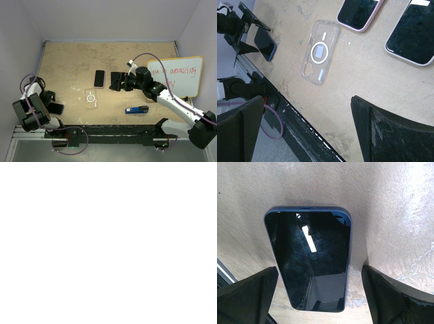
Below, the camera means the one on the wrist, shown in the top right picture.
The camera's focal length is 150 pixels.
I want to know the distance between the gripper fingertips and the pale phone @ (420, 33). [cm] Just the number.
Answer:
20.8
